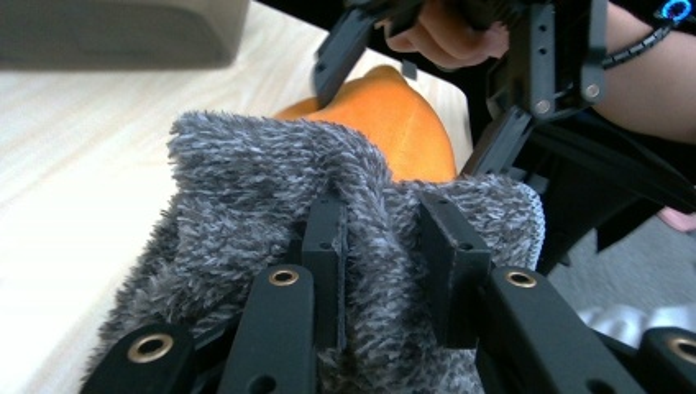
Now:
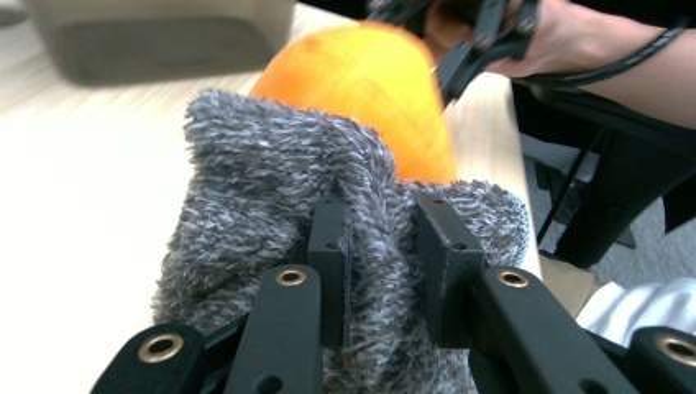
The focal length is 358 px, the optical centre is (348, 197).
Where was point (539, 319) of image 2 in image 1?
on the gripper
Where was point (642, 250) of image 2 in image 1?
[575, 267]
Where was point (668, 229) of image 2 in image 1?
[600, 248]
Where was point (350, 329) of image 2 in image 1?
moved
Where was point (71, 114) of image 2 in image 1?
out of view
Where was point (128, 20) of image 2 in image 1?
out of view
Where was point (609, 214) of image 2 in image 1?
[554, 238]
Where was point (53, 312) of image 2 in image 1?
out of view
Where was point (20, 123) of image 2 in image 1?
out of view
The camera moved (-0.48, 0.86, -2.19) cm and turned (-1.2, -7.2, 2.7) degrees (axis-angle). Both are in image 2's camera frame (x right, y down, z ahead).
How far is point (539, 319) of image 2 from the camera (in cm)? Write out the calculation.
In image 1: it moves with the camera, so can't triangulate
Estimated depth ~ 5.8 cm
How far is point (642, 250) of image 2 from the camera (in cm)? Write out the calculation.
In image 1: (575, 267)
Lens distortion: small
With the camera's turn undone = (575, 267) rotated by (1.2, 7.2, -2.7) degrees = (646, 253)
Disparity in x = 646 - 642 = 4 px, too small to triangulate
Estimated depth ~ 128.6 cm
